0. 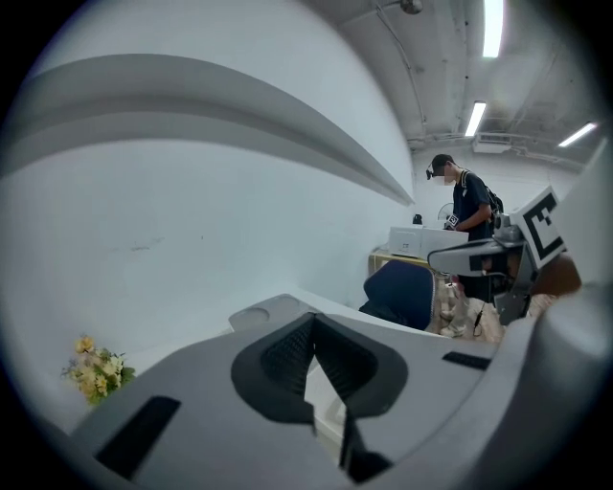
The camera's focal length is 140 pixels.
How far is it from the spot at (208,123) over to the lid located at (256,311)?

0.569m

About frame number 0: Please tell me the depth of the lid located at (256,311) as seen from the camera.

0.345m

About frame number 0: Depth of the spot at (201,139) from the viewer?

0.309m

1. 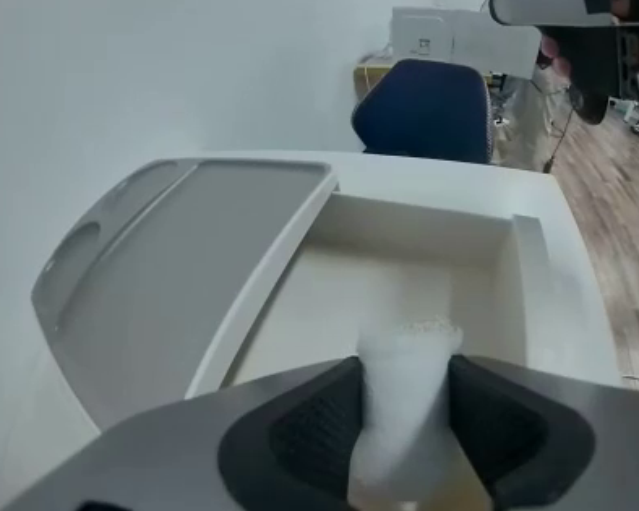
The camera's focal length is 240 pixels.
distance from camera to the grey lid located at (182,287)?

0.123m

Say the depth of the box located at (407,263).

0.176m

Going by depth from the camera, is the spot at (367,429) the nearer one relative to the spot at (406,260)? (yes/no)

yes

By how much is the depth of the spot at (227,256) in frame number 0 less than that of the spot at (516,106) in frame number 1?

0.608m

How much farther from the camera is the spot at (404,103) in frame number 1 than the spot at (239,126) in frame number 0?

0.208m

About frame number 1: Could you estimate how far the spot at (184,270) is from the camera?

0.132m

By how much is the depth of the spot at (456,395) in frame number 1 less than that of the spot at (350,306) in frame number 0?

1.020m

